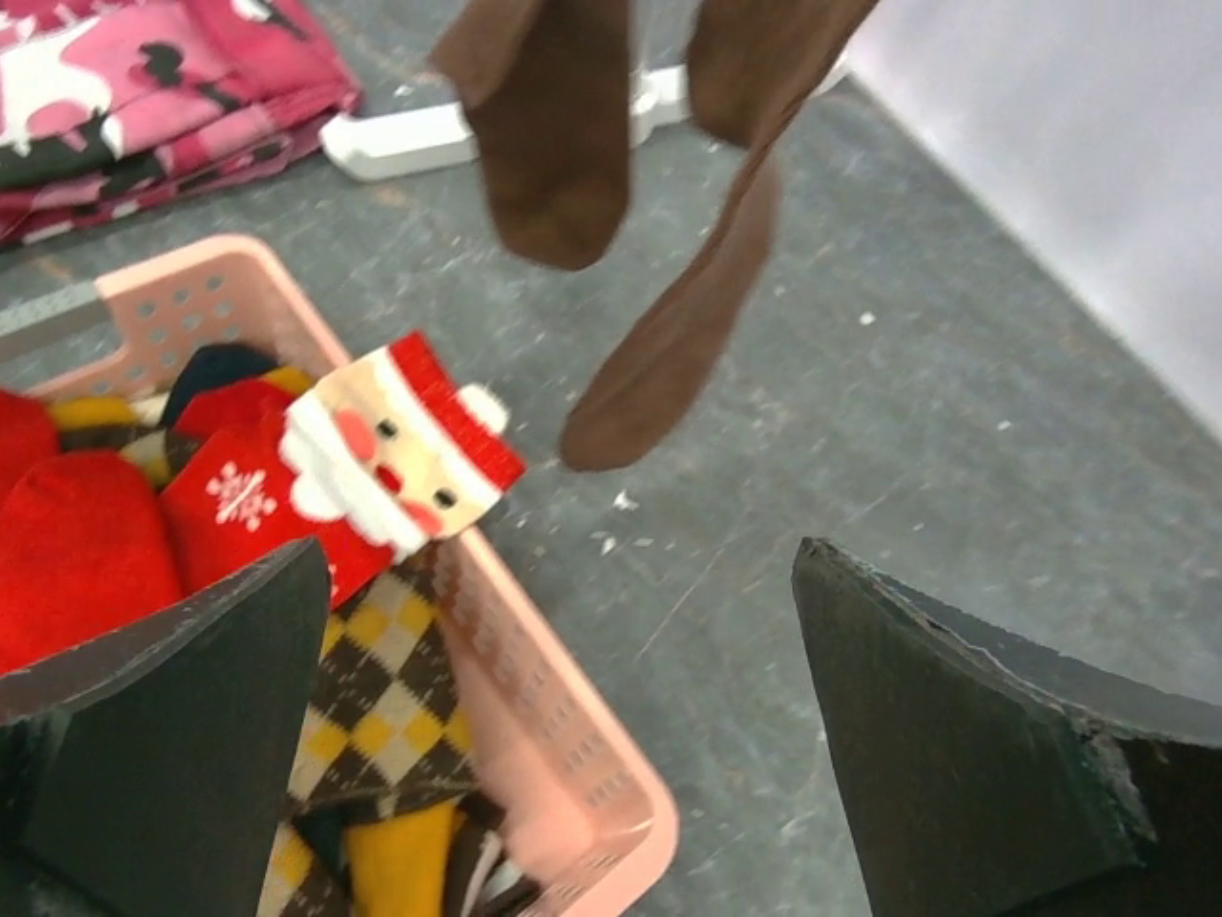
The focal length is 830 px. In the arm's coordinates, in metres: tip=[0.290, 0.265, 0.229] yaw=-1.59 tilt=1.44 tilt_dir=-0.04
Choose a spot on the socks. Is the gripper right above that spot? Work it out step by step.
Socks: pixel (556, 134)
Where the gripper would land: (483, 747)
Error right in the picture ≈ 0.007 m
Error up in the picture ≈ 0.201 m
Picture right, in the arm's axes = (cos(yaw), sin(yaw)) = (cos(-1.59), sin(-1.59)) = (-0.019, -1.000)
Picture up, in the arm's axes = (-sin(yaw), cos(yaw)) = (1.000, -0.019)
Move = error right * picture right + error up * picture up = 0.007 * (-0.019, -1.000) + 0.201 * (1.000, -0.019) = (0.201, -0.011) m
Target = tip + move = (0.290, 0.265) + (0.201, -0.011) = (0.491, 0.254) m
Length of the move = sqrt(0.201^2 + (-0.011)^2) = 0.201 m
Lined up (within 0.02 m)? 0.201 >= 0.02, so no
